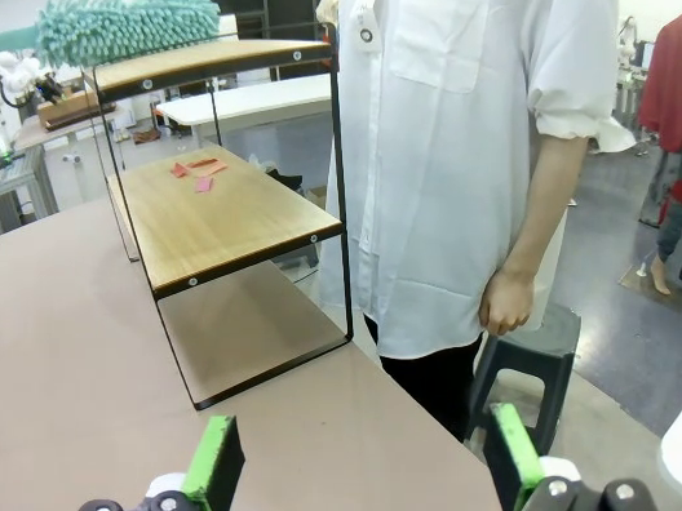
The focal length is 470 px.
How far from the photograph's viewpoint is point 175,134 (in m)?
5.268

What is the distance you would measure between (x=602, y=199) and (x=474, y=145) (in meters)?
2.796

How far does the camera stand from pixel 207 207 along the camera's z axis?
21.45 inches

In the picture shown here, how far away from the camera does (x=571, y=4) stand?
43.1 centimetres

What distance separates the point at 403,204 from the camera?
0.656m

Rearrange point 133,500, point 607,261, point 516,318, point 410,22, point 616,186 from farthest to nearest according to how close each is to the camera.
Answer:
1. point 616,186
2. point 607,261
3. point 516,318
4. point 410,22
5. point 133,500

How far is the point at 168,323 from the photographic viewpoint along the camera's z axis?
0.615 meters

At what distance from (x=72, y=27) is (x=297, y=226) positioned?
0.415 meters

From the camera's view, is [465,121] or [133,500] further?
[465,121]

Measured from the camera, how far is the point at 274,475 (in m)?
0.402

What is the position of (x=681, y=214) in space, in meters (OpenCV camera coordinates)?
(1.545, -0.214, 1.717)

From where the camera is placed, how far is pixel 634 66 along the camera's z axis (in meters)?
3.631

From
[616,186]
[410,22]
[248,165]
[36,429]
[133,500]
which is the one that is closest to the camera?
[133,500]

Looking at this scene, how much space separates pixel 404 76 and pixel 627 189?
318.0 cm

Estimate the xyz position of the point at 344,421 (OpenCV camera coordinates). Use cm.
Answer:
(0.3, 17.0, 45.6)

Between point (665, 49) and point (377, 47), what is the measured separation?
1656mm

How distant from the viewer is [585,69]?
1.486ft

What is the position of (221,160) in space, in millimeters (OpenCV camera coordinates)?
(-184, -148, 696)

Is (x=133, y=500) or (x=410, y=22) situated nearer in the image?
(x=133, y=500)

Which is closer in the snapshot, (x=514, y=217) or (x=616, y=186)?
(x=514, y=217)

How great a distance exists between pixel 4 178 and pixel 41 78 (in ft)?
1.807

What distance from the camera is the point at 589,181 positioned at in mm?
3122

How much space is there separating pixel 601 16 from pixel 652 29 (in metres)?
4.419
